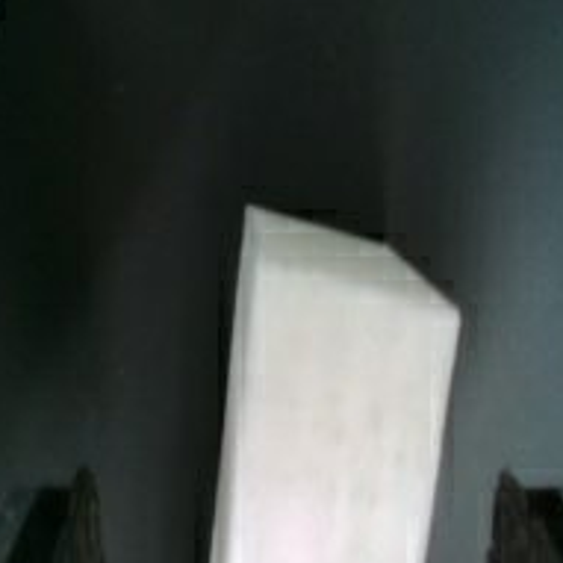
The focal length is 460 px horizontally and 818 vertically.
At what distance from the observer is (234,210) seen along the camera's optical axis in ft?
0.382

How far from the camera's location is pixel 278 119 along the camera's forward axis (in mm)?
115

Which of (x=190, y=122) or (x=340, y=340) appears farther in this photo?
(x=190, y=122)

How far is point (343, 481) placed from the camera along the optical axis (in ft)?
0.305

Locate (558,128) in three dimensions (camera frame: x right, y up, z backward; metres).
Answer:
(0.072, 0.022, -0.123)

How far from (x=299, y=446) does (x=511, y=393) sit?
0.234 feet

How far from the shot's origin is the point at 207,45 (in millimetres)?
111

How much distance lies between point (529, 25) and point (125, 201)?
104 mm

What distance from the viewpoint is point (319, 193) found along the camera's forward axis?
0.387 feet

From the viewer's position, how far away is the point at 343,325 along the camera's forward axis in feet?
0.293

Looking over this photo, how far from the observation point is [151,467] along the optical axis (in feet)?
0.400

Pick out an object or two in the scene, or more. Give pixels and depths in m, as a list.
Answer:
- white leg (334,393): 0.091 m

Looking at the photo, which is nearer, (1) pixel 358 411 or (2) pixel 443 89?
(1) pixel 358 411

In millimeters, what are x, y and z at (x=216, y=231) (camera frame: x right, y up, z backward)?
(-16, 7, -117)

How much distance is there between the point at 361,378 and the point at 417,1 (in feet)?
0.189

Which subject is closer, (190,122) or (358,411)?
(358,411)

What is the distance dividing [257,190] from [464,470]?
73mm

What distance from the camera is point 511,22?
0.388 ft
